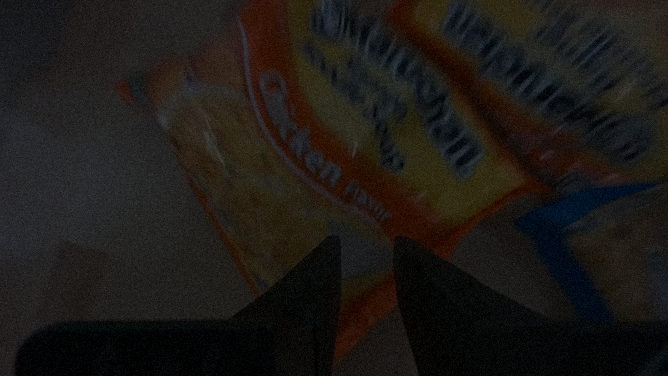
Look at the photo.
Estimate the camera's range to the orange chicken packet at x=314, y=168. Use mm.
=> 114
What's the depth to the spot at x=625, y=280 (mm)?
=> 111
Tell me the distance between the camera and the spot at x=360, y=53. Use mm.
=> 122
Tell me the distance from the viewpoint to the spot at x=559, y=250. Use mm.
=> 121
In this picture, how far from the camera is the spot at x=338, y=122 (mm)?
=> 115
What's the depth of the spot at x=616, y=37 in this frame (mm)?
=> 116
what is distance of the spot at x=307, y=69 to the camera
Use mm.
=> 118
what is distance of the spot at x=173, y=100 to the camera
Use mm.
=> 121
